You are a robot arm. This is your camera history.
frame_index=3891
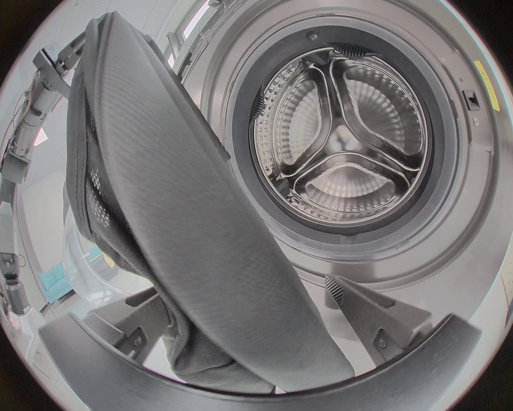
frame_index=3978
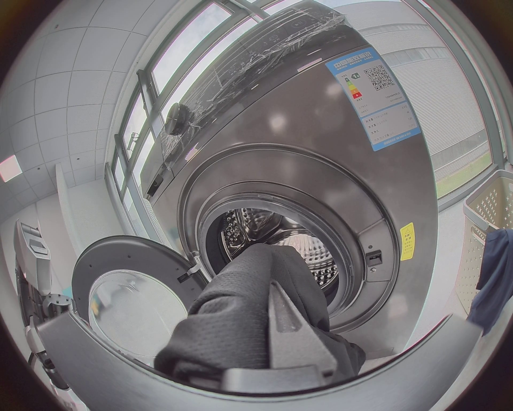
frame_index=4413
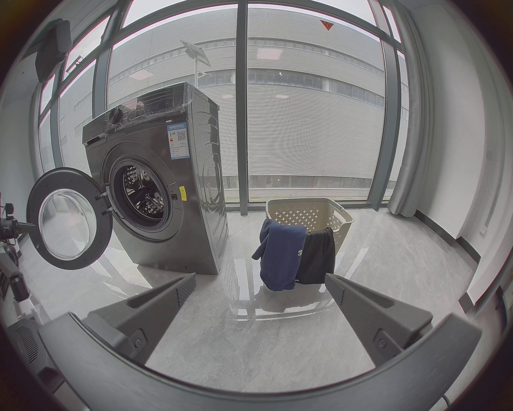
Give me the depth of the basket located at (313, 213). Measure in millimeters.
roughly 764mm
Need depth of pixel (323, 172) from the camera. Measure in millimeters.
roughly 1263mm
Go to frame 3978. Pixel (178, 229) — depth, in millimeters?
roughly 334mm
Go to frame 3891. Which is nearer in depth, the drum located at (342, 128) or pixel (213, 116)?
pixel (213, 116)
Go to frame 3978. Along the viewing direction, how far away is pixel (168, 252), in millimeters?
roughly 309mm
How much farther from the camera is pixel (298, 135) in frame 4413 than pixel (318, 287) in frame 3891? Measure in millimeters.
876mm
